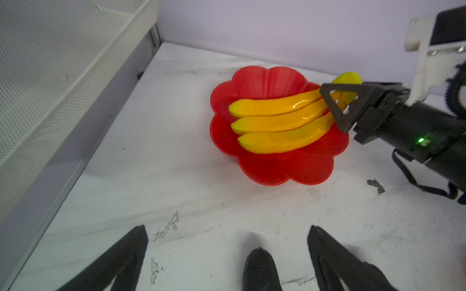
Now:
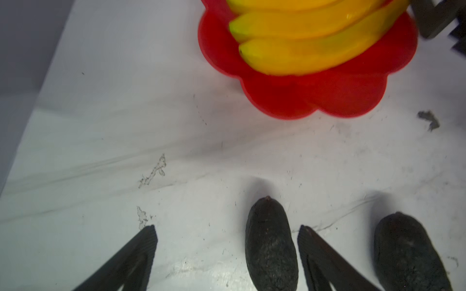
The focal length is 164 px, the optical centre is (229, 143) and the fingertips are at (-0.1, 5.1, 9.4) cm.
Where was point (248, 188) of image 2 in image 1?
[244, 241]
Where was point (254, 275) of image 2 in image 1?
out of view
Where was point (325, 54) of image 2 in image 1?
[293, 141]
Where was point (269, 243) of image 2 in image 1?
[261, 286]
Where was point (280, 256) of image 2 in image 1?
out of view
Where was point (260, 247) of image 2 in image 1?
[254, 290]
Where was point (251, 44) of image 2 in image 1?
[245, 135]
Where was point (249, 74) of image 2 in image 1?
[243, 154]
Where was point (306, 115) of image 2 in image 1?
[283, 182]
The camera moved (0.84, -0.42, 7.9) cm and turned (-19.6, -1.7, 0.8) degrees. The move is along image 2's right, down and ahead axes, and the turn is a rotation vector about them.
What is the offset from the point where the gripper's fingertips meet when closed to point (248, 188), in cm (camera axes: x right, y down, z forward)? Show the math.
In image 1: (244, 241)
Lens distortion: small, but non-square pixels can throw off triangulation
Depth by eye ≈ 20.6 cm
Right of the camera ≈ 2.5 cm
Down from the camera ≈ 5.3 cm
Offset = (right, down, depth) - fingertips = (2.5, 5.3, 20.6) - (-0.1, 5.1, 9.4) = (2.6, 0.2, 11.2) cm
Is that point where the fingertips would close? no
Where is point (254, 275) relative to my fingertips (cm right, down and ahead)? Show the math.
In image 1: out of view, so can't triangulate
Depth by eye ≈ 15.4 cm
Right of the camera ≈ 2.4 cm
Down from the camera ≈ 11.6 cm
Offset = (right, down, depth) - fingertips = (2.4, 11.6, 15.4) - (-0.1, 5.1, 9.4) = (2.5, 6.5, 6.0) cm
Is that point where the fingertips would close? no
